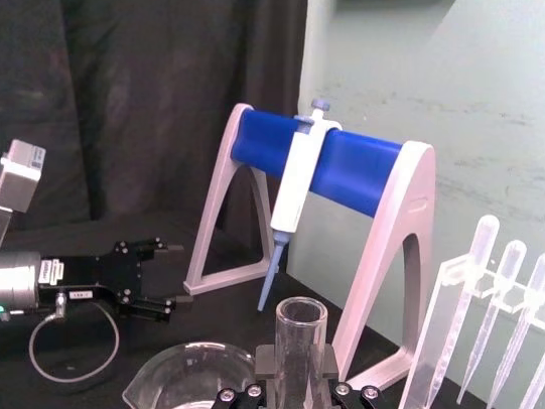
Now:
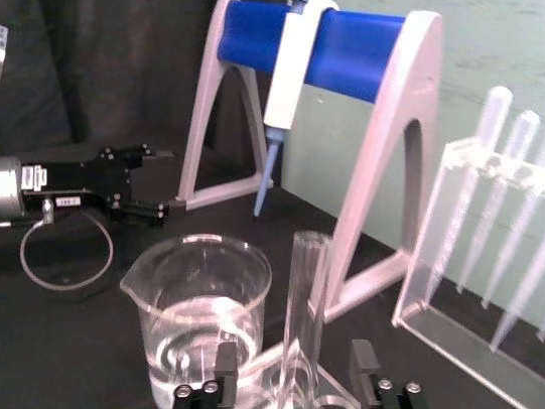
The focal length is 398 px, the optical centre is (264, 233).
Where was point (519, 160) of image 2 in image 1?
[511, 280]
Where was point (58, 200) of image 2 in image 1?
[72, 294]
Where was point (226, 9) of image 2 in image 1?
[240, 116]
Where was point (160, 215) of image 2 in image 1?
[167, 310]
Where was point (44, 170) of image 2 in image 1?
[62, 264]
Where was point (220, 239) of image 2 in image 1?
[223, 346]
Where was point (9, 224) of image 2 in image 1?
[22, 312]
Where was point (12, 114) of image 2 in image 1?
[37, 193]
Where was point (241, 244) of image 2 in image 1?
[244, 354]
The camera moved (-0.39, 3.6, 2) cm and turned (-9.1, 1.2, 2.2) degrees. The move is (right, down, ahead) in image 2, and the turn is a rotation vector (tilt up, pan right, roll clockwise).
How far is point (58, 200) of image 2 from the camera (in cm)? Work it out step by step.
Match in image 1: (72, 294)
Lens distortion: small
With the camera's turn undone = (72, 294) rotated by (9.1, -1.2, -2.2) degrees = (65, 238)
Disparity in y = 238 − 200 = 38 px
Pixels from centre = 238 − 233 = 5 px
Depth = (focal length × move down − pixels from centre × move ahead) ÷ disparity = (398 × 3.6 − 5 × 2) ÷ 38 = (1432.8 − 10) ÷ 38 = 1422.8 ÷ 38 = 37.4 cm
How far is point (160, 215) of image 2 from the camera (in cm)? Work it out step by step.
Match in image 1: (167, 310)
Lens distortion: small
With the camera's turn undone = (167, 310) rotated by (9.1, -1.2, -2.2) degrees = (162, 250)
Disparity in y = 250 − 215 = 35 px
Pixels from centre = 250 − 233 = 17 px
Depth = (focal length × move down − pixels from centre × move ahead) ÷ disparity = (398 × 3.6 − 17 × 2) ÷ 35 = (1432.8 − 34) ÷ 35 = 1398.8 ÷ 35 = 40.0 cm
